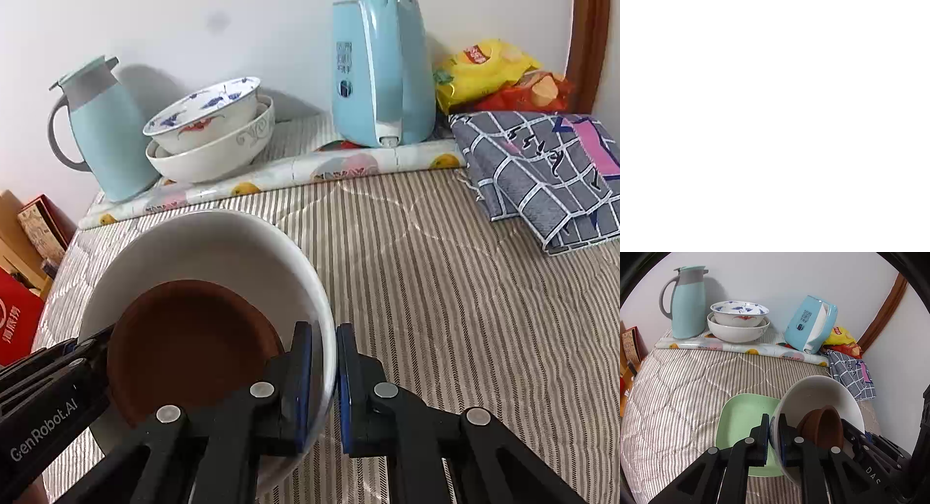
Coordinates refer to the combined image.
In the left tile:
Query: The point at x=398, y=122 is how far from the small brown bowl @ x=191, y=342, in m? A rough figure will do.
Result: 0.32 m
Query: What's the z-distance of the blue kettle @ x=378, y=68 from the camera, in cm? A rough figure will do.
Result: 24 cm
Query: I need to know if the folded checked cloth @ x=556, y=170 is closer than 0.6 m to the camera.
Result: yes
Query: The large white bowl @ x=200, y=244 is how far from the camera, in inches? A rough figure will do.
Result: 6 in
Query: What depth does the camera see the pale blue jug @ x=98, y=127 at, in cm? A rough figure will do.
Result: 34 cm
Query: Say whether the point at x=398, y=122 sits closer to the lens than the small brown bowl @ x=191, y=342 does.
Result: no
